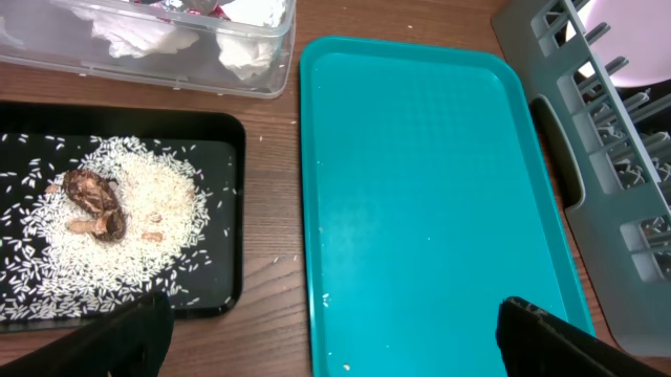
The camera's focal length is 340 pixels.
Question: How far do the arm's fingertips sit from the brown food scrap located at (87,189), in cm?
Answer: Something like 29.0 cm.

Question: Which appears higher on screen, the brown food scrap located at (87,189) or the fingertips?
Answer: The brown food scrap located at (87,189) is higher in the picture.

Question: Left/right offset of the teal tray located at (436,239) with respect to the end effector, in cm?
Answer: From here, 10.9 cm to the right.

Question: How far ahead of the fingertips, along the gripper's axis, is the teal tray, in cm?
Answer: 23.8 cm in the pointing direction.

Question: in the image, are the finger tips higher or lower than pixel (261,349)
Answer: In the image, the finger tips appear higher than pixel (261,349).

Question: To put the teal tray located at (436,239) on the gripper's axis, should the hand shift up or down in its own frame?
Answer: To aim directly at the teal tray located at (436,239), the end effector must shift, in its own frame, down.

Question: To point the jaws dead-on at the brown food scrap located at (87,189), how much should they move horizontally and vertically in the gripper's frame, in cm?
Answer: Move the gripper 21.3 cm to the left and 5.5 cm down.

